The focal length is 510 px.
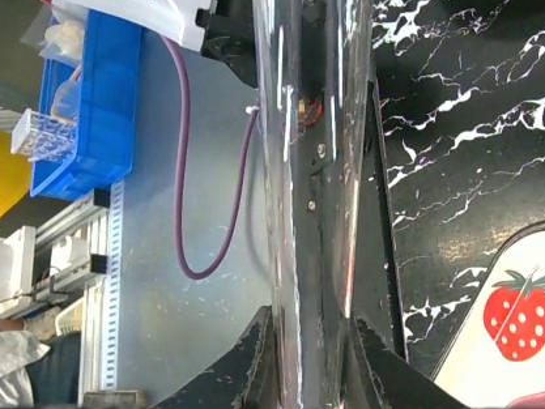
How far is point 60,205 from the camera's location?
3.656ft

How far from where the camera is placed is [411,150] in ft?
1.395

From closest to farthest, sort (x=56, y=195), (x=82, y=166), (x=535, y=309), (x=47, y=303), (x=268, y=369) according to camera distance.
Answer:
1. (x=268, y=369)
2. (x=535, y=309)
3. (x=82, y=166)
4. (x=56, y=195)
5. (x=47, y=303)

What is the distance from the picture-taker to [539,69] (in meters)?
0.357

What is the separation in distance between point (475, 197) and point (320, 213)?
313 mm

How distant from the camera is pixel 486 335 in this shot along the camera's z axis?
333 mm

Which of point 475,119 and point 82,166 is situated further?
point 82,166

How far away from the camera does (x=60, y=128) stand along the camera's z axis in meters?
0.800

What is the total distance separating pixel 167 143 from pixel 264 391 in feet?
2.200

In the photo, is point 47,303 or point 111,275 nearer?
point 111,275

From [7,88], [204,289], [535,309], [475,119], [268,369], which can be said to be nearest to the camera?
[268,369]

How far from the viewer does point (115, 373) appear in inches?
28.01

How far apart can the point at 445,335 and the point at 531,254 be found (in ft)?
0.290

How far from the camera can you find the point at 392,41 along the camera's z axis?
468 millimetres

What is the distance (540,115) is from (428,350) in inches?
7.41

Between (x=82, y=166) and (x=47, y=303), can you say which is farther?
(x=47, y=303)

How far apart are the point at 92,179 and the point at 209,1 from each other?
19.41 inches

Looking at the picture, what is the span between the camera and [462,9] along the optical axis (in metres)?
0.418

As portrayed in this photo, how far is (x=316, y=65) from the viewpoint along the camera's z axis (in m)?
0.083

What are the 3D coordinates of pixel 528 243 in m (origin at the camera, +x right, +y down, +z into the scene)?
(0.167, 0.025, 0.319)

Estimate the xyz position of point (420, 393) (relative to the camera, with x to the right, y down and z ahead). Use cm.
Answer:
(2.4, 3.1, 8.0)

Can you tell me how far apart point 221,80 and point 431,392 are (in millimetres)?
616

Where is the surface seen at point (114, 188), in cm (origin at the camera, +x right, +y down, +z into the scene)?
(-24.7, -2.3, 83.4)
